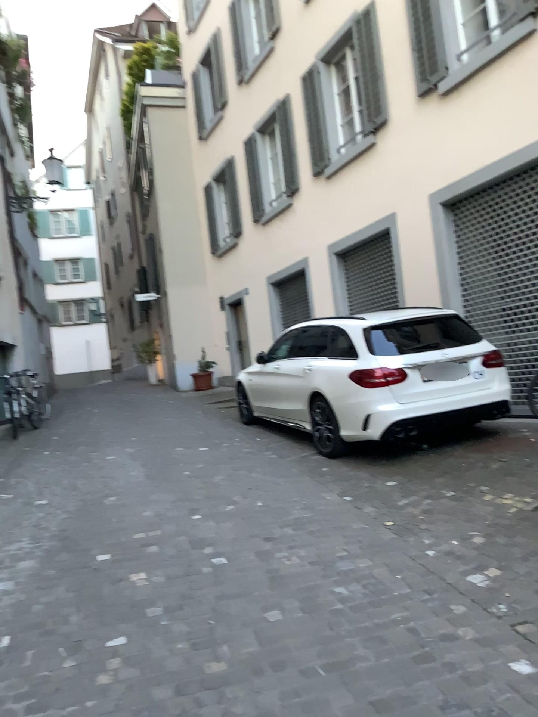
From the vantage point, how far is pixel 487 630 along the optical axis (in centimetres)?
260

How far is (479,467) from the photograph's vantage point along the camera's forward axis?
4.77 meters

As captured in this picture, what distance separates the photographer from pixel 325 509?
14.5 feet

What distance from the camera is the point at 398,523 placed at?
13.1 feet

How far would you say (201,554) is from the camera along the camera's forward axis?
3.70 meters

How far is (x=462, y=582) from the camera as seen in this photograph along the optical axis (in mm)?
3066

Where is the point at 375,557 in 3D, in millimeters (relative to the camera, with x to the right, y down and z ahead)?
(627, 1204, 3480)

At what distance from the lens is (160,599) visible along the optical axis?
313cm

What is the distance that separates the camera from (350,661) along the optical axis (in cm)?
244

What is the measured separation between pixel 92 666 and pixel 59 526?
2067mm

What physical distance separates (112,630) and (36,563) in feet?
3.84

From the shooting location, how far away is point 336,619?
9.13ft

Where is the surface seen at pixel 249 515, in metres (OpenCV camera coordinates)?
(-0.14, 1.21, 4.41)

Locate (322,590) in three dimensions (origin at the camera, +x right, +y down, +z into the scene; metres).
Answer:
(0.28, 1.24, 3.09)
